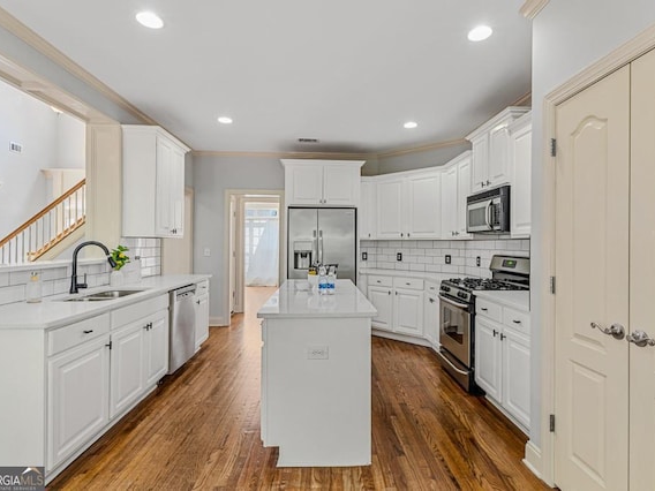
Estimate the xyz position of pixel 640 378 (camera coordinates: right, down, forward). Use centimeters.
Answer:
(123, 52, 147)

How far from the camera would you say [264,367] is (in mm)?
2289

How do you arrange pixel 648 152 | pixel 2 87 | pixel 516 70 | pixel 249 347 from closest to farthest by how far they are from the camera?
pixel 648 152 → pixel 516 70 → pixel 249 347 → pixel 2 87

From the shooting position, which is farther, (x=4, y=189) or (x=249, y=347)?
(x=4, y=189)

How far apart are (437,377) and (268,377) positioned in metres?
2.10

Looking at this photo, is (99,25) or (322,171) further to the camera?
(322,171)

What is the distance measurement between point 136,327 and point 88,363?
2.13 feet

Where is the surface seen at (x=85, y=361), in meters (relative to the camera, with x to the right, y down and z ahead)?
(-1.43, 0.69, 2.34)

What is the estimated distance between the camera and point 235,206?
6.78 m

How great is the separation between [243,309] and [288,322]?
5168 mm

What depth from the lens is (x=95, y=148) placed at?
149 inches

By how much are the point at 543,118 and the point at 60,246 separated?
16.8 ft

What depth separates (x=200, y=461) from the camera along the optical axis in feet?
7.58

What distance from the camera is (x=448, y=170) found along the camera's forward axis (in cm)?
471

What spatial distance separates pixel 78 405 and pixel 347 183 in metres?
3.95

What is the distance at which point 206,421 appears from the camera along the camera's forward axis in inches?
112

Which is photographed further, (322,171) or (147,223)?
(322,171)

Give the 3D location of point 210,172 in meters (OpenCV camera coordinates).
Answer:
(-1.77, -1.11, 5.93)

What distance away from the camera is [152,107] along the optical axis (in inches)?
158

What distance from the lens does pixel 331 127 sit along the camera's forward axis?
4602mm

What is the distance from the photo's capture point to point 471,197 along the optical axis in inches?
155

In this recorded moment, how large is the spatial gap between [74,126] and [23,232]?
3002 mm

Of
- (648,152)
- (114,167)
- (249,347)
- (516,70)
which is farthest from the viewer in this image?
(249,347)
